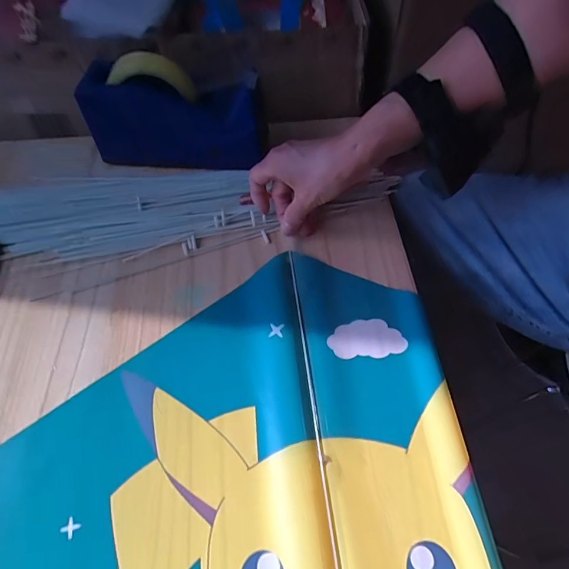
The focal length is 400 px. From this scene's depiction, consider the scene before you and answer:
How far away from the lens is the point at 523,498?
72.8cm

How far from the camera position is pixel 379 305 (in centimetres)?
38.9

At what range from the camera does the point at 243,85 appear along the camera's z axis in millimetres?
437

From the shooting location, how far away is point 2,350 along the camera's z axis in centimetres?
37.6

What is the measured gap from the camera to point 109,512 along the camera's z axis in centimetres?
30.5

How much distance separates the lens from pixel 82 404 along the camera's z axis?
0.347 metres

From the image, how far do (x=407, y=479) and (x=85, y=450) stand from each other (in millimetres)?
259

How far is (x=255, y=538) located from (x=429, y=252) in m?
0.358

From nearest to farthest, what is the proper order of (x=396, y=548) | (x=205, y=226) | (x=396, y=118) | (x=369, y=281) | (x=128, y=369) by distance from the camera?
(x=396, y=548) < (x=396, y=118) < (x=128, y=369) < (x=369, y=281) < (x=205, y=226)

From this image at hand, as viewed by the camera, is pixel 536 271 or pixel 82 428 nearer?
pixel 82 428

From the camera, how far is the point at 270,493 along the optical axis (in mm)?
306

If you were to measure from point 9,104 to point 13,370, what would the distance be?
40.8 centimetres

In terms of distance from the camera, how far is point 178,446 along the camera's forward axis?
329 mm

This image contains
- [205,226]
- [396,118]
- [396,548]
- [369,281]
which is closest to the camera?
[396,548]

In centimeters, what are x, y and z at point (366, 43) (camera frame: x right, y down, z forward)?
(10.1, -29.5, 49.2)

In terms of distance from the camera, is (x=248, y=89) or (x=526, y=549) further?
(x=526, y=549)

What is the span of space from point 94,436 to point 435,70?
405mm

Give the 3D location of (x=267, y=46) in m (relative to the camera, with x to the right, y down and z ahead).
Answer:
(-0.021, -0.291, 0.492)

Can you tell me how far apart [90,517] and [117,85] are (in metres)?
0.419

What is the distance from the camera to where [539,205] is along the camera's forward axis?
1.396 ft

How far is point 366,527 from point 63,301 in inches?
13.63

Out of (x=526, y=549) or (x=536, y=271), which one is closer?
(x=536, y=271)

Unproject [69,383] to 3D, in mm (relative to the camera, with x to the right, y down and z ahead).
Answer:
(-193, 89, 360)
